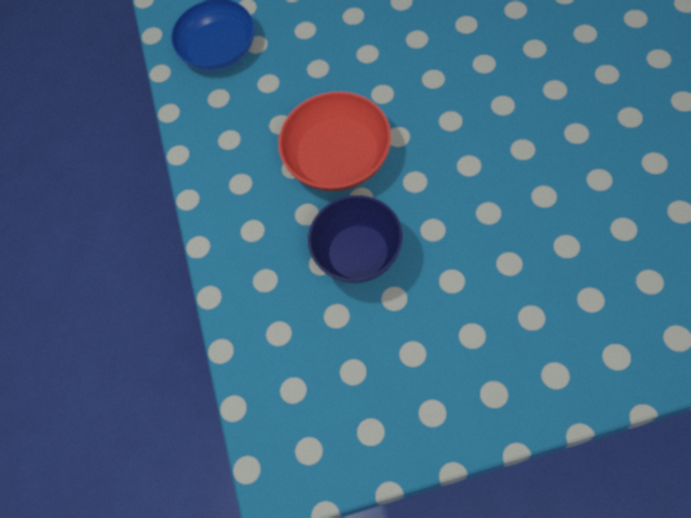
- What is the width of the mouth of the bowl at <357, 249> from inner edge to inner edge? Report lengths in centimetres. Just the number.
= 7.8
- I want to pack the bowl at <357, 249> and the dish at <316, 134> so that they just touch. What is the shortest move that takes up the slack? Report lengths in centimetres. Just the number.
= 1.7
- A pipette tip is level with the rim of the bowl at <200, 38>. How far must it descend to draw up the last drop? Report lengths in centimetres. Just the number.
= 2.0
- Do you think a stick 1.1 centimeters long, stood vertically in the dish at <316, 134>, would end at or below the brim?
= yes
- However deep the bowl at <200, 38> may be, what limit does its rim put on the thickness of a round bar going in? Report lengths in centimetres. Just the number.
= 8.5
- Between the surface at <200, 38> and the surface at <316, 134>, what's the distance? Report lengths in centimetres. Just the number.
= 18.5
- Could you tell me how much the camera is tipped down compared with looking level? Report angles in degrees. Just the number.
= 65
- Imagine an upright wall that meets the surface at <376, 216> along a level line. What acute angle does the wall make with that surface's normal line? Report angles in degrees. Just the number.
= 66
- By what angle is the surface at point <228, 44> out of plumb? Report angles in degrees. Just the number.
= 90
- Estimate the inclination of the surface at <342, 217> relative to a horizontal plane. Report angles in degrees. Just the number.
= 64
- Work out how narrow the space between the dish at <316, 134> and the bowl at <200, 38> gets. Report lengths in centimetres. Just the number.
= 9.6
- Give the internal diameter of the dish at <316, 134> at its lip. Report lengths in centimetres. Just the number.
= 10.2
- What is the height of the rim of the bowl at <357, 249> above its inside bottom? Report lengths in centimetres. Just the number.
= 3.1
